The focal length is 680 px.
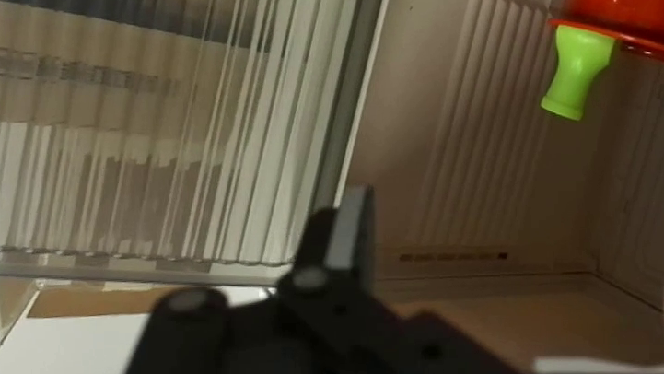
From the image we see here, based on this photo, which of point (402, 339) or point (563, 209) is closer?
point (402, 339)

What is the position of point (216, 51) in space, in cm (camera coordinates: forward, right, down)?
(31.6, -5.2, -6.3)

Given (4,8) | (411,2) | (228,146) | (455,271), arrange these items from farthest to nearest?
(455,271), (411,2), (228,146), (4,8)

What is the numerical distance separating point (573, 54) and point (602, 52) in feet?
0.046

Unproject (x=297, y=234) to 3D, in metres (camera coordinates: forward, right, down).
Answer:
(0.356, -0.017, 0.024)

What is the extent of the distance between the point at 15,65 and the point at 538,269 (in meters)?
0.370

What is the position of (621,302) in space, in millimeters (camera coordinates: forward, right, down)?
(489, 216, 87)

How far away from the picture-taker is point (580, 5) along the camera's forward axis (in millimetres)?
287

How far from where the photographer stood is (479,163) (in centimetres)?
44.2

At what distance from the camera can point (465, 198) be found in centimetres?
44.9

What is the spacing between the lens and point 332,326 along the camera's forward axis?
107mm

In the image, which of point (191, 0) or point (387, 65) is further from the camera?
point (387, 65)

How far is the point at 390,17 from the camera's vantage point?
14.89 inches

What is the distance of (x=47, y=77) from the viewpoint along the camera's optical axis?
298mm

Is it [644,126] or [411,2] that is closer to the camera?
[411,2]

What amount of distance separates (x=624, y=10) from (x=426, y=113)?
15.8 centimetres

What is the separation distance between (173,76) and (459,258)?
242 millimetres

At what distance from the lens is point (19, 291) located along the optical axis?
1.293 m

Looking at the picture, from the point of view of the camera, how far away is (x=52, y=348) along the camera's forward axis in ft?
5.065

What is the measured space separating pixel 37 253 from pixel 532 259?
1.085 feet

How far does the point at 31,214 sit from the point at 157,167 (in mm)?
53

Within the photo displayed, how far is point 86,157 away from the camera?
1.026ft

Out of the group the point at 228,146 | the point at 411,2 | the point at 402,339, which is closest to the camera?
the point at 402,339
